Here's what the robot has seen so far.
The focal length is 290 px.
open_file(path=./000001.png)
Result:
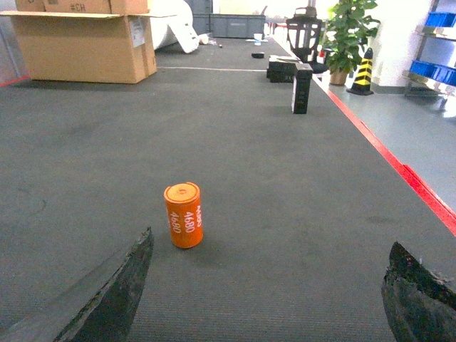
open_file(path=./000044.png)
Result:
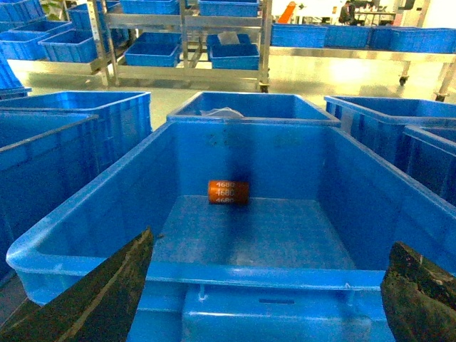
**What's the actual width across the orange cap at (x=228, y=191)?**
~42 millimeters

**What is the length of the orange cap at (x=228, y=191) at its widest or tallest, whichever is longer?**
~77 millimeters

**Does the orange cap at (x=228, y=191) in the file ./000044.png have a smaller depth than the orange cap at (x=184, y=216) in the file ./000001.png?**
no

